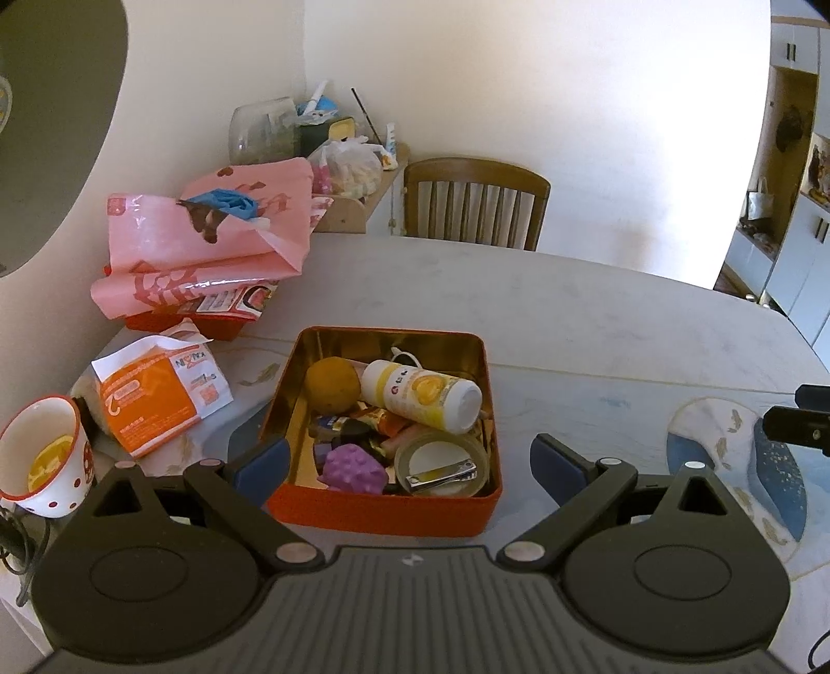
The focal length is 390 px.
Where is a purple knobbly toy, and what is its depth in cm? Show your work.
Pixel: (356, 469)
Opposite edges: (323, 461), (388, 478)
Apparent size = sqrt((388 - 323)^2 + (478 - 461)^2) = 67 px
Physical size ≈ 5.1 cm
Depth = focal length * physical size / apparent size = 390 * 5.1 / 67 = 29.7 cm
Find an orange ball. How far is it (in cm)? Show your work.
Pixel: (332, 385)
Opposite edges: (323, 359), (340, 414)
Apparent size = sqrt((340 - 323)^2 + (414 - 359)^2) = 58 px
Physical size ≈ 5.3 cm
Depth = focal length * physical size / apparent size = 390 * 5.3 / 58 = 35.6 cm
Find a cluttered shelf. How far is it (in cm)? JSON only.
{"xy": [353, 208], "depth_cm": 67.5}
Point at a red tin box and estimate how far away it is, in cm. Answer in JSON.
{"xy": [384, 511], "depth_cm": 25.4}
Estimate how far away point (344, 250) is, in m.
0.65
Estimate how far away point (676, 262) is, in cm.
122.3
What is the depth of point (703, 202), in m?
1.05
